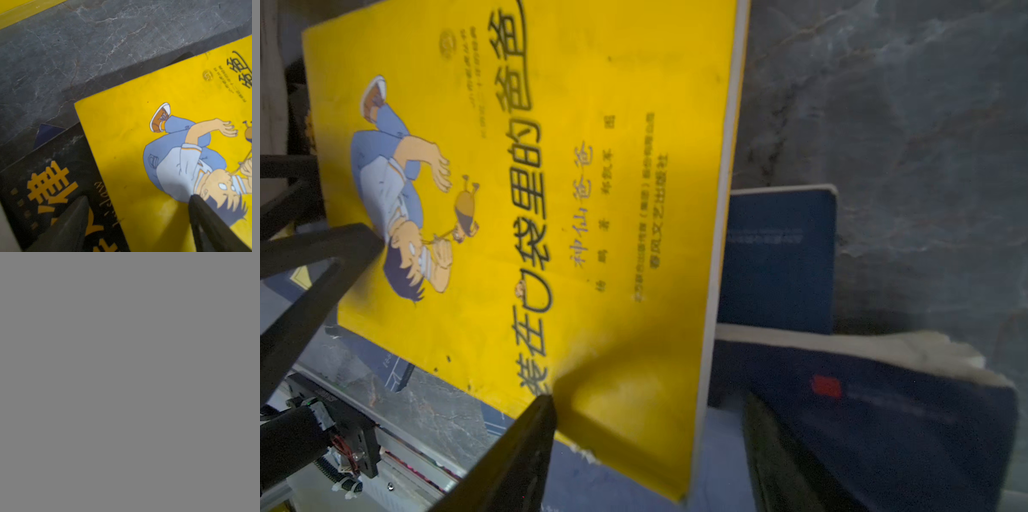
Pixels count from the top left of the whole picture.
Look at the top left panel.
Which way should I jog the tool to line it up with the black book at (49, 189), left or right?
Left.
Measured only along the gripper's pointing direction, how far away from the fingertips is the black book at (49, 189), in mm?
Around 7 millimeters.
